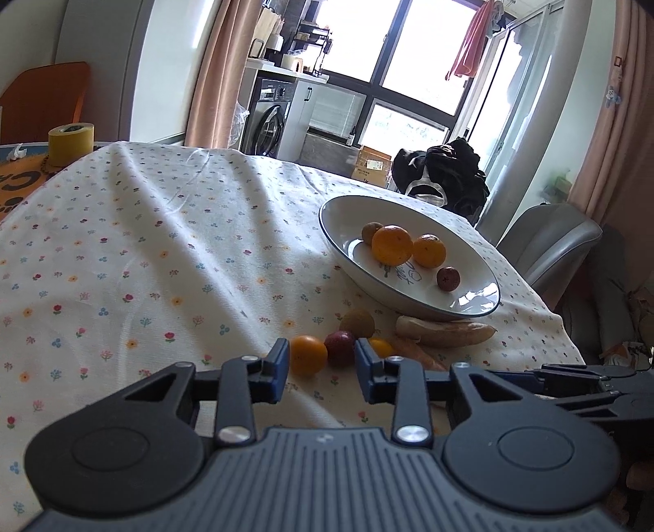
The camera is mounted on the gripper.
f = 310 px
Report the depth value at point <138, 188>. Report lengths in cm. Format: JSON Answer: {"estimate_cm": 28.3}
How far from the camera would you say point <556, 245> is? Report lengths in cm. Format: JSON Answer: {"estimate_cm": 88.3}
Of point <354, 84> and point <518, 380>, which one is farther from the camera? Format: JSON Answer: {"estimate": "point <354, 84>"}
Which one is closer up, point <305, 147> or point <200, 60>? Format: JSON Answer: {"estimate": "point <200, 60>"}
Straight-line distance, point <305, 147> to point <138, 188>? Report lengths in cm. Format: JSON Answer: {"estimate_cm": 271.4}
Can you tell how far point <574, 317> is from the camera? Report lengths in cm. Format: JSON Answer: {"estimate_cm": 101.0}
